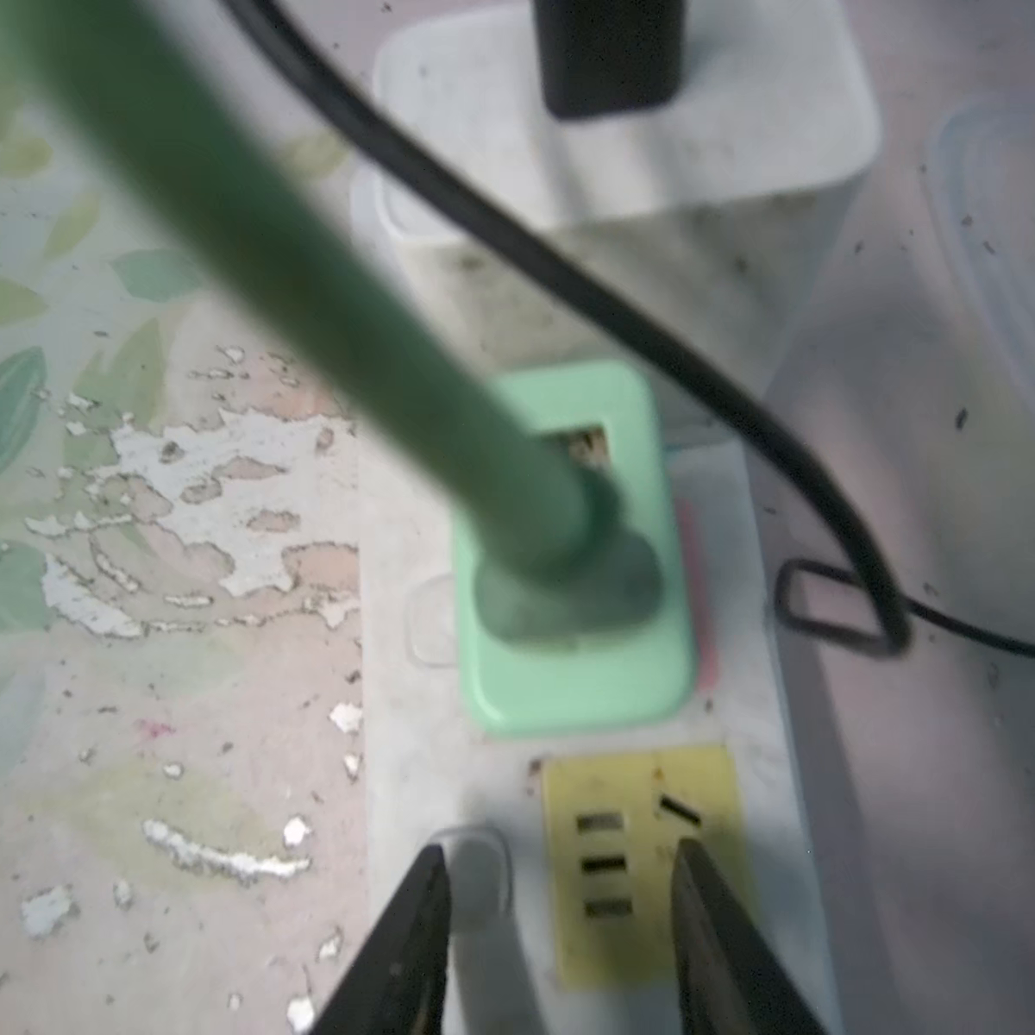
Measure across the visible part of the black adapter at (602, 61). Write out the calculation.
Actual span ~ 1.5 cm
Edge pixels: (538, 61), (684, 61)
Span in the image = 684 - 538 = 146 px
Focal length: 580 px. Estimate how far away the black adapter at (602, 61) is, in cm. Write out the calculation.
Depth = focal length * actual span / span in the image = 580 * 1.5 / 146 = 6.0 cm
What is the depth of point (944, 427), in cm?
14.3
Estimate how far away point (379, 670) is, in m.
0.11
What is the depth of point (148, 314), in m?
0.16
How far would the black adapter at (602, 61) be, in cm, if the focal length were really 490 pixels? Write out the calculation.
Depth = focal length * actual span / span in the image = 490 * 1.5 / 146 = 5.0 cm
